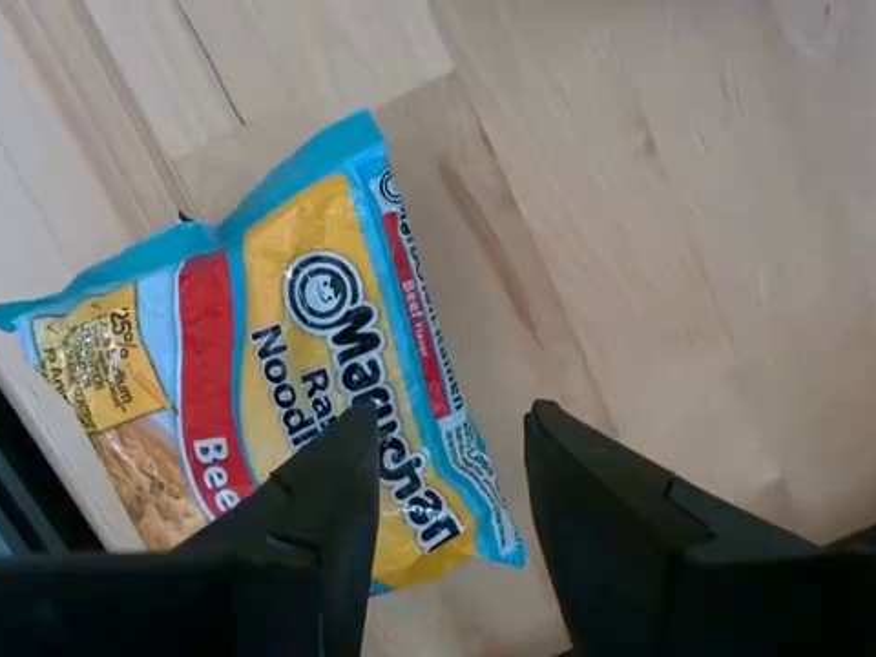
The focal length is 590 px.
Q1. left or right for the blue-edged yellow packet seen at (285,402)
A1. left

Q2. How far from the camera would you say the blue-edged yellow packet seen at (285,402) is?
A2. 16.0 cm

